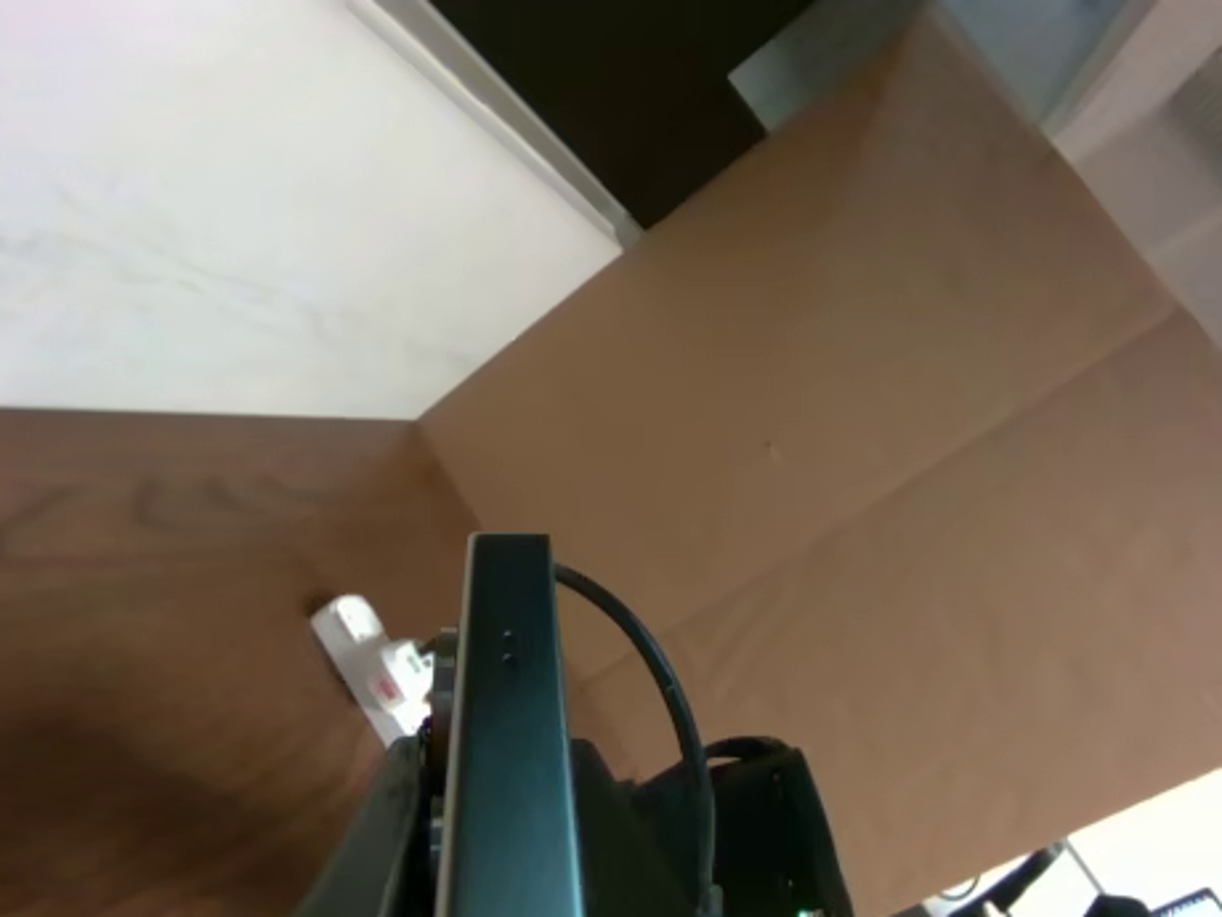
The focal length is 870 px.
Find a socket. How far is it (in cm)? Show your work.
Position in the image: (370, 660)
Endpoints: (345, 683), (413, 641)
Span in pixels = sqrt((413 - 345)^2 + (683 - 641)^2) = 80 px
Actual span ≈ 6.8 cm
Depth = focal length * actual span / span in pixels = 870 * 6.8 / 80 = 74.0 cm
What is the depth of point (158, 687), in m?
0.556
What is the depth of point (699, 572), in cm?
103.7
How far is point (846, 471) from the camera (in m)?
0.965
